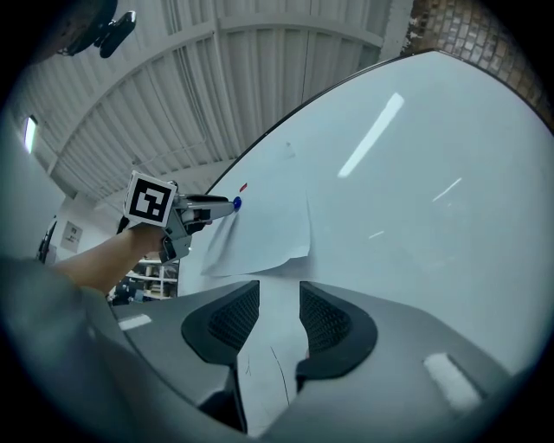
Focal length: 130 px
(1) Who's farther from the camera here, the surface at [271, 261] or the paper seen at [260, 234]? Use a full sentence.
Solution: Given the surface at [271, 261] and the paper seen at [260, 234], the farther one from the lens is the paper seen at [260, 234].
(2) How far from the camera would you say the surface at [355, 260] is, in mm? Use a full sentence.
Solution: Seen from the camera, the surface at [355, 260] lies at a depth of 110 millimetres.
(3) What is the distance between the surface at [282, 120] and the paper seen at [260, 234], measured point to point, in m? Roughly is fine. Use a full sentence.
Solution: The segment joining the surface at [282, 120] and the paper seen at [260, 234] has a length of 0.28 metres.
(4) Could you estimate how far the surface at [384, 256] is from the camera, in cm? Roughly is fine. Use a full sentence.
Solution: Measured from the camera, the surface at [384, 256] is 9 centimetres away.
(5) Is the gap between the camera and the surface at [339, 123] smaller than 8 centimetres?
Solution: no
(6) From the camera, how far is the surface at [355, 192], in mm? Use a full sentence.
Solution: The camera sees the surface at [355, 192] at a depth of 129 millimetres.
